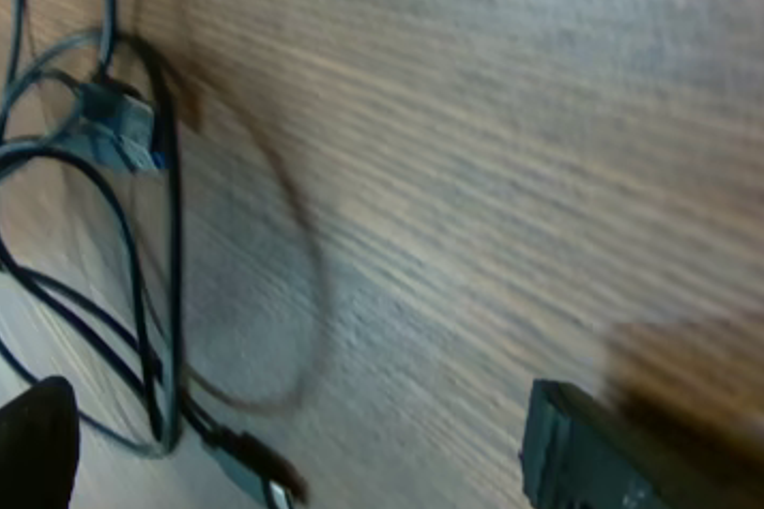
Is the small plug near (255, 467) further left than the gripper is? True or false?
true
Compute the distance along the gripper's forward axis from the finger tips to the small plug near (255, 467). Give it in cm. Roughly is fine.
6 centimeters or so.
